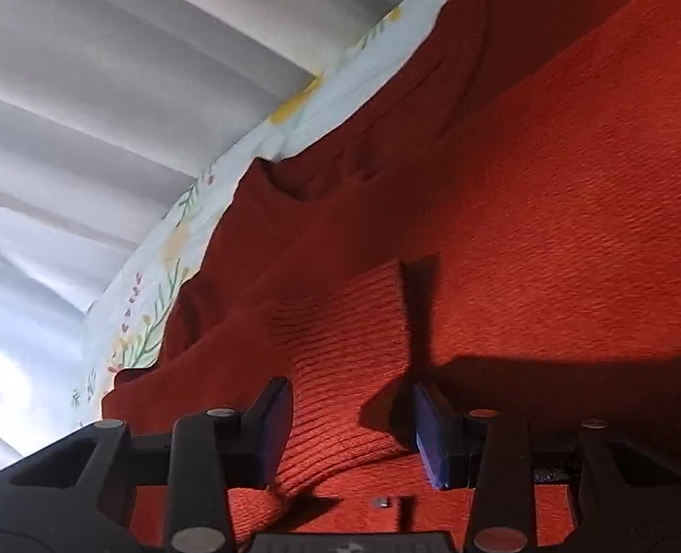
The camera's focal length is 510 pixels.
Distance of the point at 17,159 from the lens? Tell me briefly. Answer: Around 44.5cm.
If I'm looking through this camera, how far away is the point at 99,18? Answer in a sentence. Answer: It's about 30.9cm away.
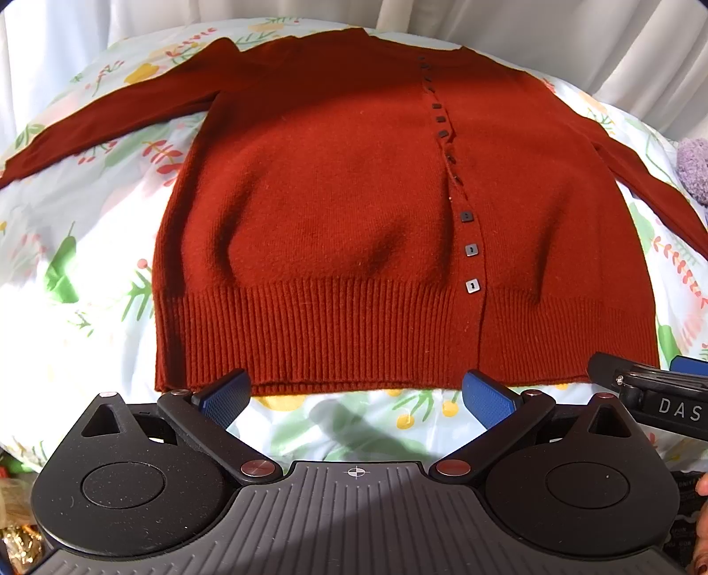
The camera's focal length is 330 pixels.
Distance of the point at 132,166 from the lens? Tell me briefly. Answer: Around 25.6cm.
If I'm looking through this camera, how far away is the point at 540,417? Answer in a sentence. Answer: It's about 7.6cm away.
